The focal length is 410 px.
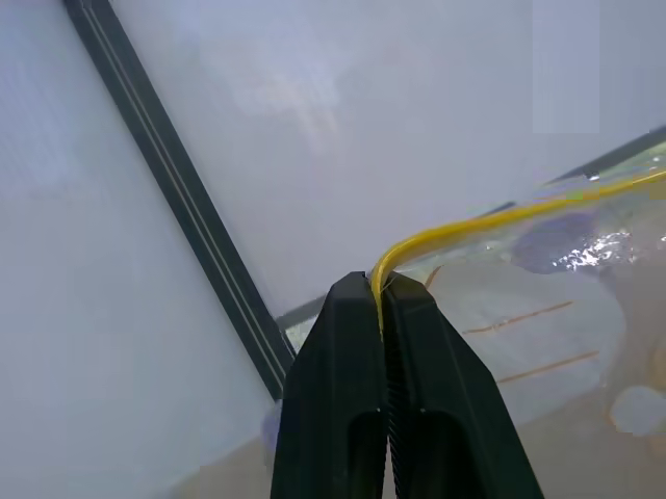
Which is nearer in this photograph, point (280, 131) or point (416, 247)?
point (416, 247)

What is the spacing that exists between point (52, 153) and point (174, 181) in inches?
6.71

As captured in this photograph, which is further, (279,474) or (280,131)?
(280,131)

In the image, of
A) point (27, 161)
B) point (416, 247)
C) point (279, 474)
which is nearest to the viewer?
point (279, 474)

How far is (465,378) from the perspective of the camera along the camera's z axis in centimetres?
6.5

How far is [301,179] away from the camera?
69.7 centimetres

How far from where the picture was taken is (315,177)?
0.700 meters

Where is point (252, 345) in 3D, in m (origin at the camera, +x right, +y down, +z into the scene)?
(-0.139, 0.158, 0.701)

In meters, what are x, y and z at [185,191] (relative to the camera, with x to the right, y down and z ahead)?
(-0.232, -0.097, 0.643)

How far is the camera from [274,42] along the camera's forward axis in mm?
650

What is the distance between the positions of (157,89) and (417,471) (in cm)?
69.5

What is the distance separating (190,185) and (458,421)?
25.57 inches

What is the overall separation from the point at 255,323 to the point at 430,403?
66.9cm

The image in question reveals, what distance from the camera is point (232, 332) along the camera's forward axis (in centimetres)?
70.3

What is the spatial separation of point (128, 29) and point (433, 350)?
731 millimetres

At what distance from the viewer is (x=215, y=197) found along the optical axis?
0.677 m

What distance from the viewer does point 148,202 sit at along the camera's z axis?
0.642 meters

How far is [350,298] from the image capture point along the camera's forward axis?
80 mm

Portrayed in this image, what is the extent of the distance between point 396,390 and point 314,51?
69.2 centimetres

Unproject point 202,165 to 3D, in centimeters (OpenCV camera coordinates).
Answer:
(-21.3, -14.2, 66.4)

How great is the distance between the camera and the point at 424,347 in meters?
0.069

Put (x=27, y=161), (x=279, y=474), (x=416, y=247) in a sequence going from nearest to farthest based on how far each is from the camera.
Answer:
(x=279, y=474) → (x=416, y=247) → (x=27, y=161)

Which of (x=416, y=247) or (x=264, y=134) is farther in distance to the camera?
(x=264, y=134)
